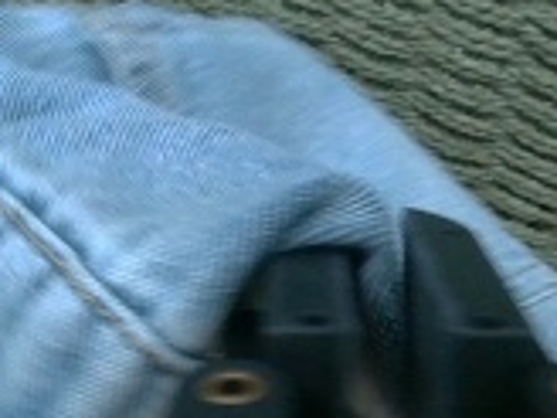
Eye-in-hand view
In this image, the depth of the surface at (327, 39) is roughly 22 centimeters.
Measured from the camera, the farther of the surface at (178, 96) and the surface at (232, 219) is the surface at (178, 96).
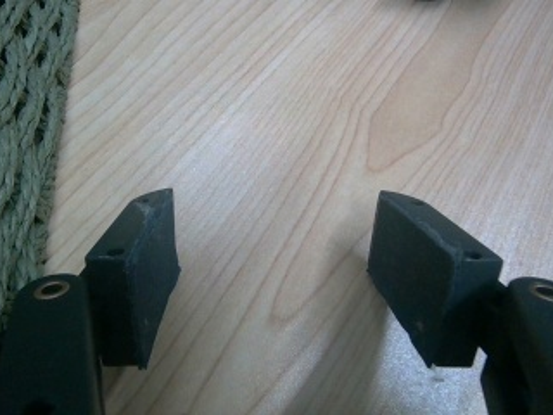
In this image, the depth of the surface at (351, 263) is roughly 11 centimeters.
Measured from the camera, the farther of the surface at (204, 54) and the surface at (483, 199) is the surface at (204, 54).
